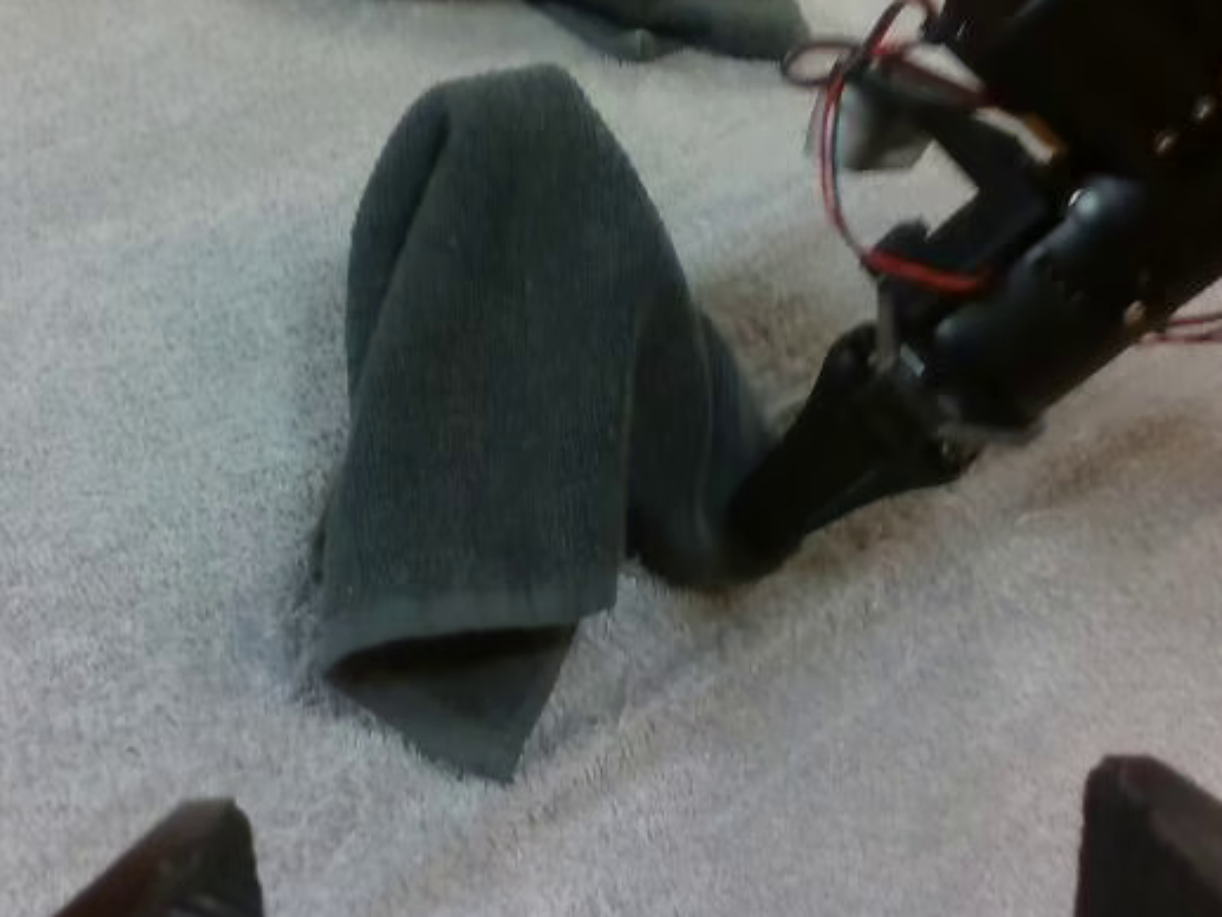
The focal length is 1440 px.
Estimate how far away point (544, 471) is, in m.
0.394
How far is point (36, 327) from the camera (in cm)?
47.0
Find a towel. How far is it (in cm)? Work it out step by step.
Position in the image: (556, 419)
Edge pixels: (514, 771), (588, 104)
Size in the image = √((588 - 514)² + (771 - 104)²) = 671 px
True size ≈ 18.8 cm
Depth = focal length × true size / size in the image = 1440 × 18.8 / 671 = 40.3 cm
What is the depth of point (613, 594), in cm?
40.5
